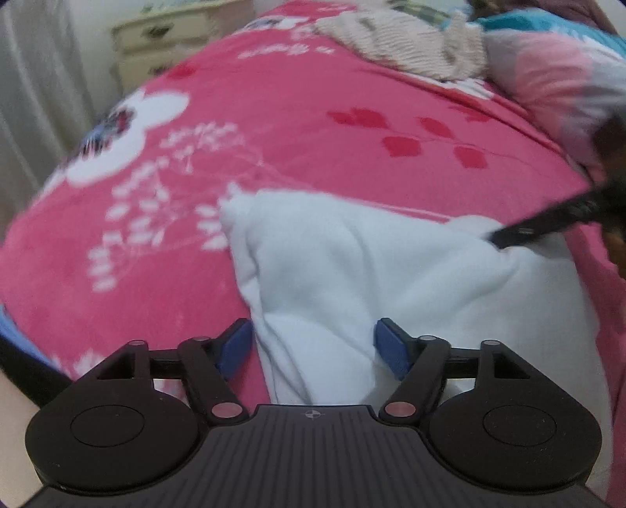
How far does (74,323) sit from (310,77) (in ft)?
1.333

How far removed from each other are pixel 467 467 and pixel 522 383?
3.5 cm

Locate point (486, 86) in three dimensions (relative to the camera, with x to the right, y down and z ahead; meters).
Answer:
(0.354, -0.362, 0.455)

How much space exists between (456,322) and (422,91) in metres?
0.391

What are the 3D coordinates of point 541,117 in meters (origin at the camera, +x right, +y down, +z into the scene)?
(0.407, -0.258, 0.364)

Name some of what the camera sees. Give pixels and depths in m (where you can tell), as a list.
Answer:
- beige knit garment (407,42): 0.458 m
- cream nightstand (168,27): 0.716 m
- pale curtain (23,97)

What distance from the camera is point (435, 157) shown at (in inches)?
11.02

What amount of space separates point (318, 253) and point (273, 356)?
0.054 meters

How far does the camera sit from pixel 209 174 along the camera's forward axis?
227 mm

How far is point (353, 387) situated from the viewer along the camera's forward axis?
125mm

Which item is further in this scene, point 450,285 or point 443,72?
point 443,72

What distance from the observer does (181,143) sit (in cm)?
24.9

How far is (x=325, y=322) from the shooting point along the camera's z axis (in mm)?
140

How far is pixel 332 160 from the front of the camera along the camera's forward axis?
25.4 cm

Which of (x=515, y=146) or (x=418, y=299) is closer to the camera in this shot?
(x=418, y=299)

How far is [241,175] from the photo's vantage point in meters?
0.229

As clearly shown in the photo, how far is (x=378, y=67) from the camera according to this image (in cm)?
41.5

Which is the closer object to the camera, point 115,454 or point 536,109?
point 115,454
